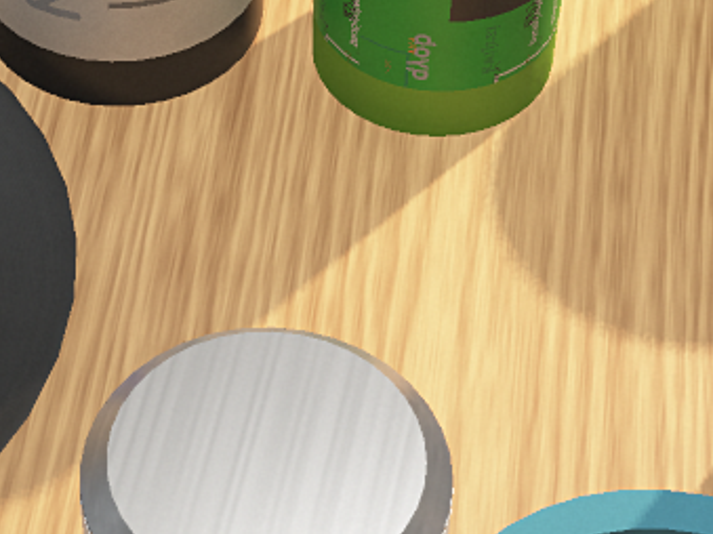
What's the 3D distance point [648, 307] to point [276, 312]?
8.1 cm

how far away is point [577, 158] from point [284, 312]
8.1 cm

Looking at this photo, is point [600, 234] farther from the camera than point [320, 389]? Return a boolean.
true

Guess how far point [648, 307] is from the lens.
53.5 cm

Where along the depth axis is point [577, 158], counting from the camera?
56.3 cm

the camera and point [276, 312] less than 30 cm apart? Return a boolean.
false

